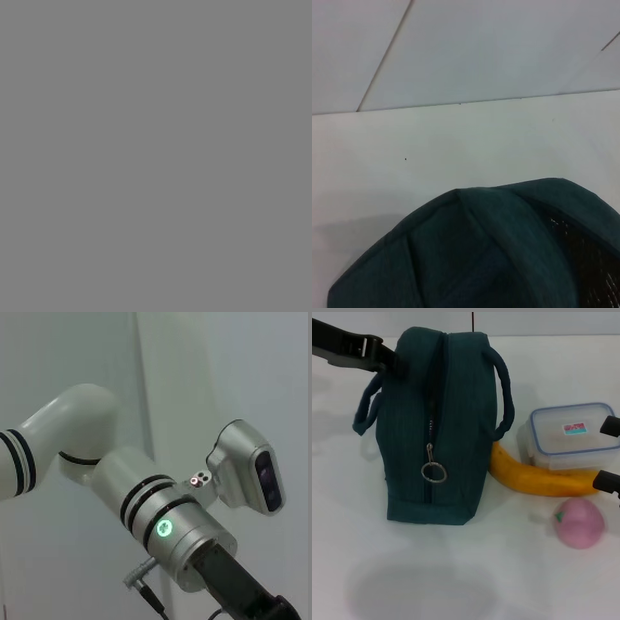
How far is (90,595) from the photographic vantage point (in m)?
1.36

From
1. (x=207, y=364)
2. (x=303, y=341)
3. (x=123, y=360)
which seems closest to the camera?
(x=303, y=341)

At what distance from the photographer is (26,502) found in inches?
54.65

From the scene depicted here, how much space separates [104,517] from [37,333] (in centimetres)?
44.5

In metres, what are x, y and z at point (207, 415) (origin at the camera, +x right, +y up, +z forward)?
(0.094, 0.089, 1.151)

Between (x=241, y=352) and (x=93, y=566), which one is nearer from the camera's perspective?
(x=241, y=352)

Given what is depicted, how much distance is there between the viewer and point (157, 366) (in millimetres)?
1372

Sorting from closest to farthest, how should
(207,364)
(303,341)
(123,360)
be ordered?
(303,341) → (207,364) → (123,360)

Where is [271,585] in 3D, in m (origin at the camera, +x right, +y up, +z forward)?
(0.175, -0.179, 0.993)

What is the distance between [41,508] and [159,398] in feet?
1.13

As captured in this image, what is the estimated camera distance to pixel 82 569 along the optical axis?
137.6cm

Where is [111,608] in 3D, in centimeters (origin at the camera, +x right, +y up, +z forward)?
(-8.8, -29.3, 136.4)

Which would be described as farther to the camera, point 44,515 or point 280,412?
point 44,515

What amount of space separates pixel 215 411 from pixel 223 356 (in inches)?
3.83

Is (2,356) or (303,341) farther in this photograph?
(2,356)

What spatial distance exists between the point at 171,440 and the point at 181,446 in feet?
0.18

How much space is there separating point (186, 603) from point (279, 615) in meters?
0.71

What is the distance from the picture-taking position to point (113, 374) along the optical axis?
1.49m

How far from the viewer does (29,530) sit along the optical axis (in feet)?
4.51

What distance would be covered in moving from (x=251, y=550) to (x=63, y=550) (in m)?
0.48

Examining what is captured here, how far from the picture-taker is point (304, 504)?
0.89 meters

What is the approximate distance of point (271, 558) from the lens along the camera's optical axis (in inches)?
38.83

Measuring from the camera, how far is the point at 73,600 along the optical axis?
1355mm
